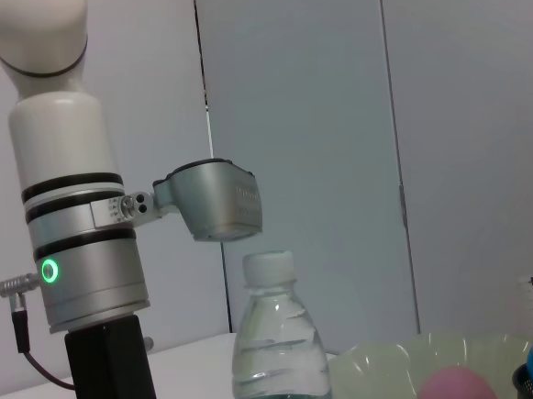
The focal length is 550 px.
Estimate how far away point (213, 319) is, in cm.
91.0
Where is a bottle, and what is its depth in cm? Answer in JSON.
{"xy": [280, 362], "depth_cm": 32.8}
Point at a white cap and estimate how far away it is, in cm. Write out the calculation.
Position in the image: (268, 270)
Edge pixels: (244, 272), (293, 265)
Apparent size = √((293 − 244)² + (272 − 265)²) = 49 px
True size ≈ 3.1 cm
Distance = focal length × true size / apparent size = 550 × 3.1 / 49 = 34.8 cm
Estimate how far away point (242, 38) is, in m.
0.84
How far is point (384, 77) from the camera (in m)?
0.63
